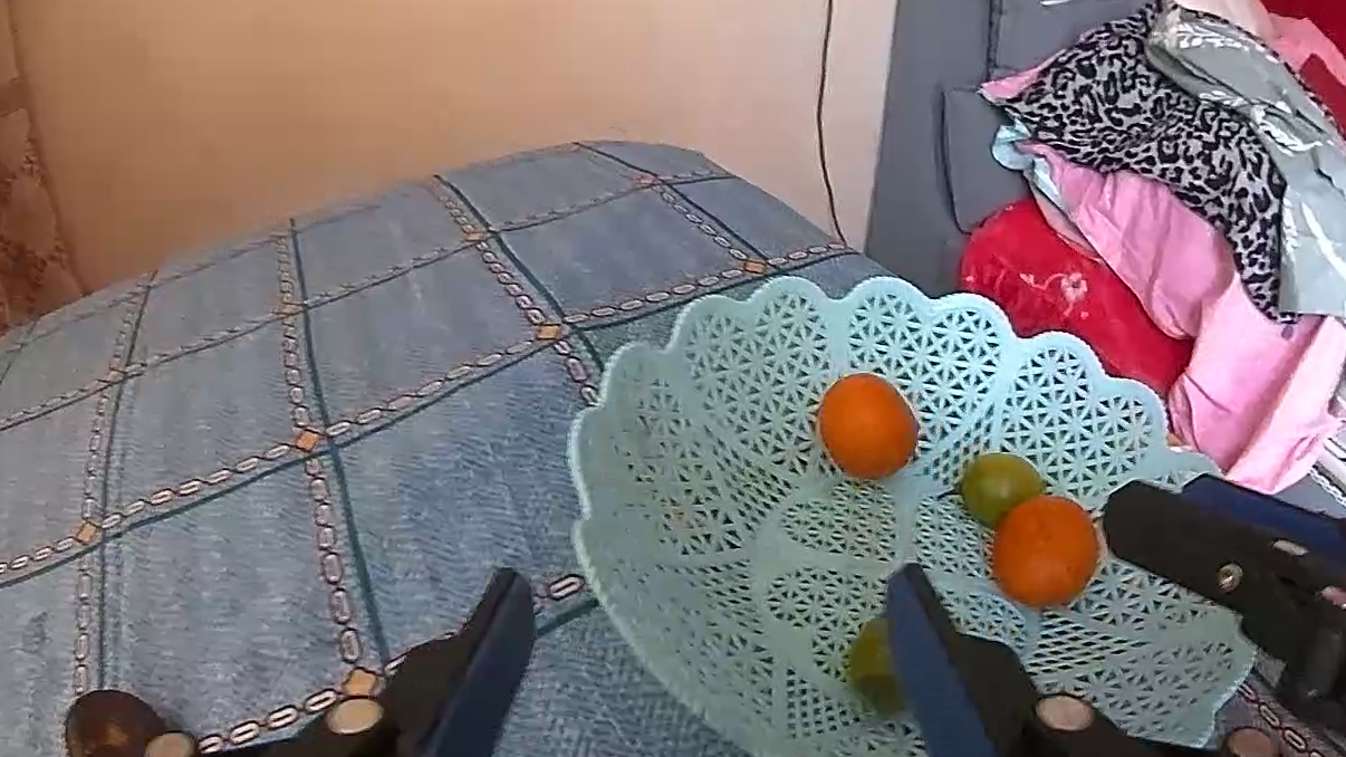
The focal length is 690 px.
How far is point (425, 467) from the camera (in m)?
0.263
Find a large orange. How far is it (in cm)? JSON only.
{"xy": [868, 427], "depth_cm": 23.9}
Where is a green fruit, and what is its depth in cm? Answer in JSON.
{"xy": [992, 482], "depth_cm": 22.9}
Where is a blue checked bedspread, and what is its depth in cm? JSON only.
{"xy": [260, 467], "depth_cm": 25.6}
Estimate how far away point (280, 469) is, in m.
0.257
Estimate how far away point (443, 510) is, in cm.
24.7
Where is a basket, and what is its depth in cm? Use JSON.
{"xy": [738, 563], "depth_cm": 22.4}
